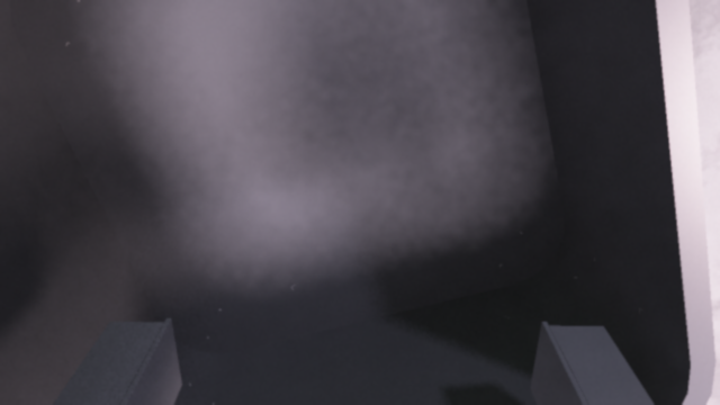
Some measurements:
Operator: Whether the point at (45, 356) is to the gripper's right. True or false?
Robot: False.
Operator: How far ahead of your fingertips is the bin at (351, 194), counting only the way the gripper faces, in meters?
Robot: About 0.076 meters.
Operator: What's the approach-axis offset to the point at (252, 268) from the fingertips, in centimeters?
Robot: About 7.5 centimeters.
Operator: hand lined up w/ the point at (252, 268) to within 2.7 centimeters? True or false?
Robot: False.
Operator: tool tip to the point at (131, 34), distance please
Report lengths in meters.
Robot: About 0.124 meters.
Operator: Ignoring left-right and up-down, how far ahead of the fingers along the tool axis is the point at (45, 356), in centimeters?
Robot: About 2.0 centimeters.
